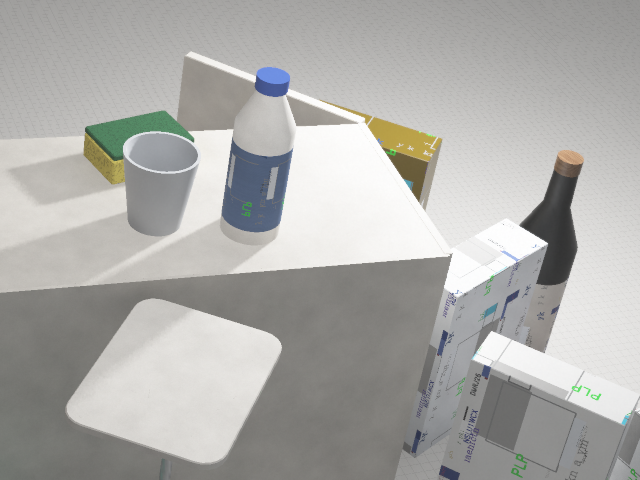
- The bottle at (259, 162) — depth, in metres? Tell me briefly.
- That's 1.29 m.
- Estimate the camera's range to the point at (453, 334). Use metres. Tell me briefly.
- Roughly 1.52 m from the viewpoint.
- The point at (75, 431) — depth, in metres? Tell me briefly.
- Around 1.35 m.
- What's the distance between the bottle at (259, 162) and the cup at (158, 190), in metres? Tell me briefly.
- Approximately 0.09 m.
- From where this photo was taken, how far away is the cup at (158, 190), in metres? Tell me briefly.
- I'd estimate 1.30 m.
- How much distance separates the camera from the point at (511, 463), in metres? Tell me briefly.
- Looks like 1.43 m.
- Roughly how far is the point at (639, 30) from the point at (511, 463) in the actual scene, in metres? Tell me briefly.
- Approximately 1.42 m.
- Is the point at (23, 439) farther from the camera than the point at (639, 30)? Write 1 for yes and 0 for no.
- 0
